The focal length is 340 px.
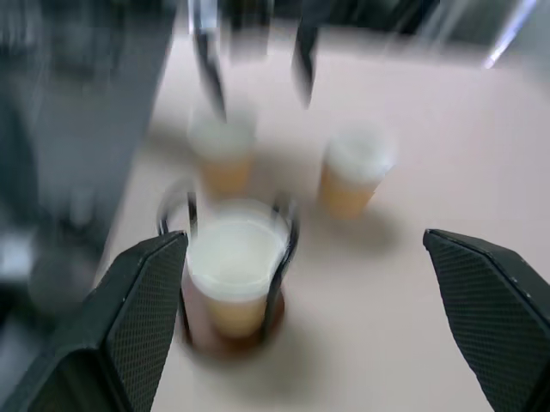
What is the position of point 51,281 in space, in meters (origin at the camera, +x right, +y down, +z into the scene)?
(-0.291, 0.102, 0.451)

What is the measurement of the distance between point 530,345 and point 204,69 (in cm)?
30.6

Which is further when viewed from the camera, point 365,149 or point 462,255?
point 365,149

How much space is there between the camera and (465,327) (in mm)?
83

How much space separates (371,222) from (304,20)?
0.241 metres

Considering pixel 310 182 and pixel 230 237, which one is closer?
pixel 230 237

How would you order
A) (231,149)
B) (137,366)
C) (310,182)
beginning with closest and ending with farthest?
(137,366) → (231,149) → (310,182)

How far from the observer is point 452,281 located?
0.293ft

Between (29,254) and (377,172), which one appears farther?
(29,254)

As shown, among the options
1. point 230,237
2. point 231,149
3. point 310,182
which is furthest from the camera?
point 310,182

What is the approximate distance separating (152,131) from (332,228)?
0.286 meters

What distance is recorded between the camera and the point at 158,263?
80 mm

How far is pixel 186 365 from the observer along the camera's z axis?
0.279 meters

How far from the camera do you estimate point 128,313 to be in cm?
6.3

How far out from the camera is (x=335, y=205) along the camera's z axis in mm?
393

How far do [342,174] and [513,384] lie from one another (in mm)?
300

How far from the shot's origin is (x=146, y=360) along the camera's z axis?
0.070 metres

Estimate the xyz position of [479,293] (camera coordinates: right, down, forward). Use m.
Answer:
(0.048, 0.020, 0.077)

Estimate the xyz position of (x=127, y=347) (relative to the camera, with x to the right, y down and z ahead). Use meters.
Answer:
(-0.026, 0.026, 0.062)

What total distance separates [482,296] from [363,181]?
0.289 meters

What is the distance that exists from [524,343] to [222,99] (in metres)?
0.327

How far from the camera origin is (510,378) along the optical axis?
6.8 cm

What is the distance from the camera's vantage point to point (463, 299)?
8.4 centimetres
